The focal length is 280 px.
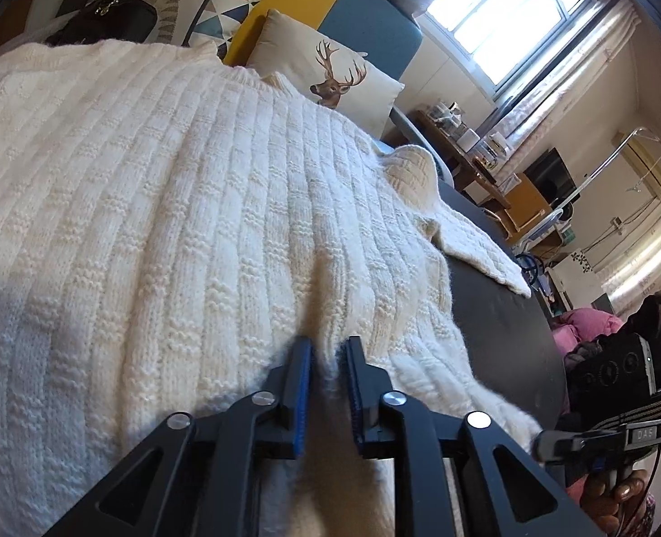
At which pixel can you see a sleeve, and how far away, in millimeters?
(477,248), 377 millimeters

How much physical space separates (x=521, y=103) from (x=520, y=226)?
0.90 m

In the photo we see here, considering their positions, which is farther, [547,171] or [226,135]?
[547,171]

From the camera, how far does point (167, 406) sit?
73 millimetres

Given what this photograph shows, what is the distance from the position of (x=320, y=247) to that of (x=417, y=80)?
1.39m

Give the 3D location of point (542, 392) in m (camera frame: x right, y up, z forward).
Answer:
(0.312, -0.179, 0.290)

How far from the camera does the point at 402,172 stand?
0.31 meters

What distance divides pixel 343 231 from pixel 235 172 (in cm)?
7.9

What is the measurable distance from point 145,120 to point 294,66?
2.110ft

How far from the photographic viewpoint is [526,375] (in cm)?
27.9

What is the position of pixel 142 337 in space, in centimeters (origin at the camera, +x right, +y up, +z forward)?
(-6.7, -2.4, 8.0)

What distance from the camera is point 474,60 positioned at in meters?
1.06

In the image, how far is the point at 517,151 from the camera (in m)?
1.28

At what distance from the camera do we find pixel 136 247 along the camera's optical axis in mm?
98

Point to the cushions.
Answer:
[338,76]

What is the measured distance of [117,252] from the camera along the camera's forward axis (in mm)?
91

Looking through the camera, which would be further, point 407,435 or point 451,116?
point 451,116

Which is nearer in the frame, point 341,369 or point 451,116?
point 341,369

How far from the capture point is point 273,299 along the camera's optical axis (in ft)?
0.42
